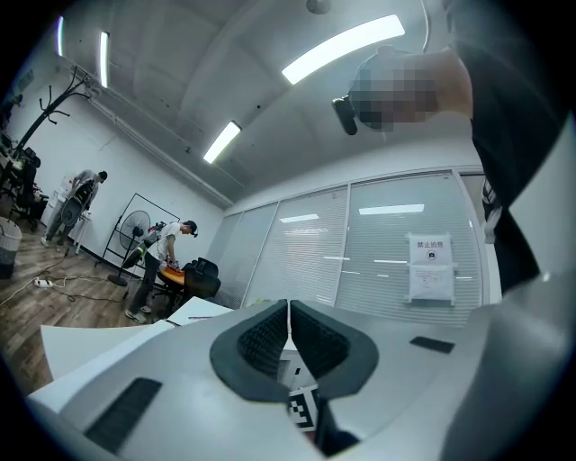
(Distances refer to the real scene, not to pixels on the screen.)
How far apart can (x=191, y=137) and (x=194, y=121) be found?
600mm

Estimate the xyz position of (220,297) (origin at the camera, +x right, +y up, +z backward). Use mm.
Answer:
(-1242, -1232, -2219)

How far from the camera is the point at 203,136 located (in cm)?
286.9

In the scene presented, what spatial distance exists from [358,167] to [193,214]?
4015mm

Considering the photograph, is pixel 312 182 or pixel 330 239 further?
pixel 312 182

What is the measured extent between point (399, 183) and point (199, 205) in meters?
4.399

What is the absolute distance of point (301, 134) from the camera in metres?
2.348

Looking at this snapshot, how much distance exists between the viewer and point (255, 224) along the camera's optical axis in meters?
2.513

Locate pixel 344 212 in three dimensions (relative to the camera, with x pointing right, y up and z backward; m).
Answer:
(0.619, 0.201, -1.427)

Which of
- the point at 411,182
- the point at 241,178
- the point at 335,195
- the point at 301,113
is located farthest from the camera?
the point at 241,178

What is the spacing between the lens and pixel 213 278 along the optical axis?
1.585 m

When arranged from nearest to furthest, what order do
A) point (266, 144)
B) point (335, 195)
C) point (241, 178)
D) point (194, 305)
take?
point (194, 305), point (335, 195), point (266, 144), point (241, 178)

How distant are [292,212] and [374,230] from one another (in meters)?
1.154

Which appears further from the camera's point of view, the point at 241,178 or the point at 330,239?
the point at 241,178

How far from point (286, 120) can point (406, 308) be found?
124.76 inches

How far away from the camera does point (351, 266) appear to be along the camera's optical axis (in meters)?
1.131

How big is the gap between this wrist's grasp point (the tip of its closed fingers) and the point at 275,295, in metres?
1.581

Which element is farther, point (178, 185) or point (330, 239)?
point (178, 185)

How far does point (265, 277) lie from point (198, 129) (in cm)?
401.1

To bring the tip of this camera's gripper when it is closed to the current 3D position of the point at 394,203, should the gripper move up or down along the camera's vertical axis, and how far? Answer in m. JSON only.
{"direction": "up", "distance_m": 0.317}

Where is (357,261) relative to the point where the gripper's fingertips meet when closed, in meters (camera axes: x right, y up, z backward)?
(0.610, -0.218, -1.005)

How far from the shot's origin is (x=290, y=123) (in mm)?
2210

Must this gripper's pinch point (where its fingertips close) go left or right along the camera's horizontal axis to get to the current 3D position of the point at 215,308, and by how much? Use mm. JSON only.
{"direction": "left", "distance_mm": 303}

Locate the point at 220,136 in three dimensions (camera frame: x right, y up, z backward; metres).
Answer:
(-1.160, 1.619, -1.899)

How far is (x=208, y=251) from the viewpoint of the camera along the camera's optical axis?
140.02 inches

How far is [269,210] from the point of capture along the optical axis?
2406 mm

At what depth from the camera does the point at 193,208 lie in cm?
334.8
